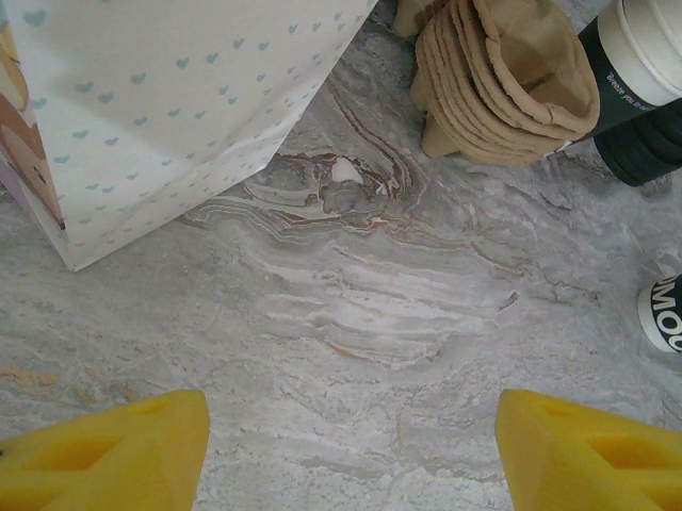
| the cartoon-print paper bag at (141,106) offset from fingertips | left by 5.2 cm; up by 6.1 cm; forward by 3.9 cm |
